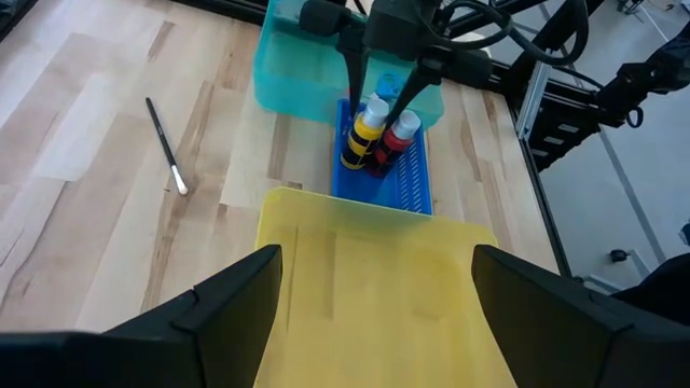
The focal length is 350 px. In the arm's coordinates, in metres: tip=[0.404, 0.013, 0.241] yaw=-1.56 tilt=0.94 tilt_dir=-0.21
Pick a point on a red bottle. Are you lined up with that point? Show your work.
Red bottle: pixel (399, 138)
Going straight down, the gripper lands at: (278, 361)
Offset right in the picture: about 0.100 m
Offset up in the picture: about 0.224 m
Picture right, in the arm's axes = (cos(yaw), sin(yaw)) = (cos(-1.56), sin(-1.56)) = (0.011, -1.000)
Picture up, in the arm's axes = (-sin(yaw), cos(yaw)) = (1.000, 0.011)
Move = offset right * picture right + offset up * picture up = 0.100 * (0.011, -1.000) + 0.224 * (1.000, 0.011) = (0.225, -0.098) m
Target = tip + move = (0.404, 0.013) + (0.225, -0.098) = (0.629, -0.085) m
Length of the move = sqrt(0.225^2 + (-0.098)^2) = 0.245 m
Lined up (within 0.02 m)? 0.245 >= 0.02, so no
